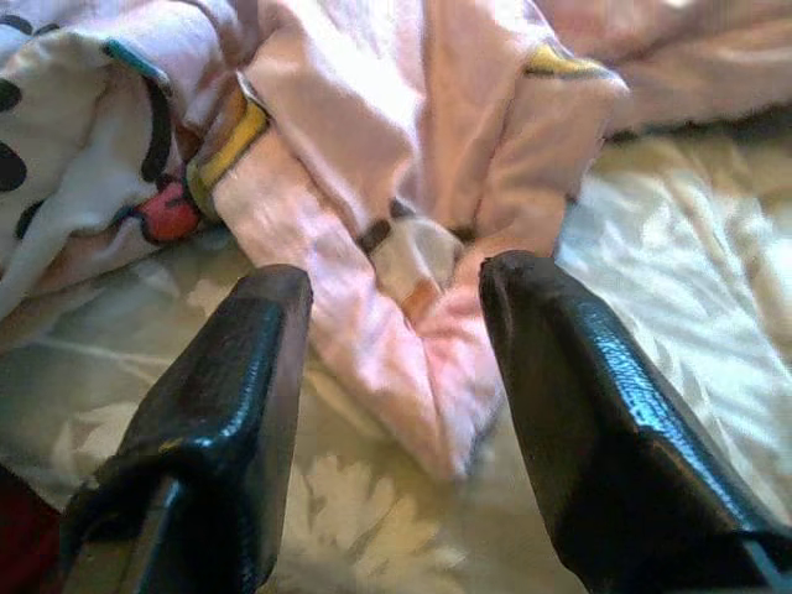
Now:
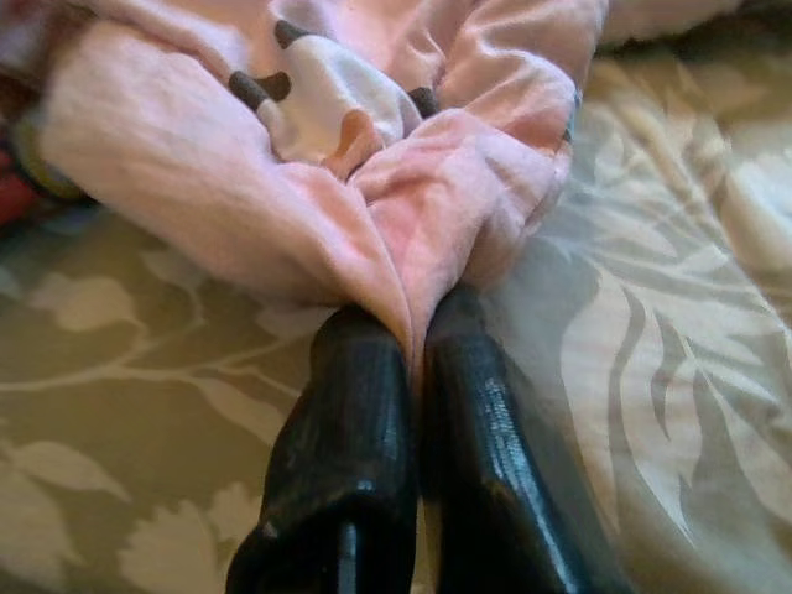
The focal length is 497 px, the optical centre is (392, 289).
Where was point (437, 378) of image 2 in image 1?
on the gripper
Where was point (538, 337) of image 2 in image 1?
hidden
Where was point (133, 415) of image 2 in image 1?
hidden
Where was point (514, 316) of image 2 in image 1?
hidden
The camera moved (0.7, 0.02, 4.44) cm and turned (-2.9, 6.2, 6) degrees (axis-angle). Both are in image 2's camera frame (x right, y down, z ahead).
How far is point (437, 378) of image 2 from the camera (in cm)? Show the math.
Same point in image 1: it moves with the camera, so can't triangulate
Estimated depth ≈ 6.7 cm
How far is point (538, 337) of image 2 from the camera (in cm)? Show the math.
Same point in image 1: hidden, so can't triangulate
Estimated depth ≈ 16.1 cm
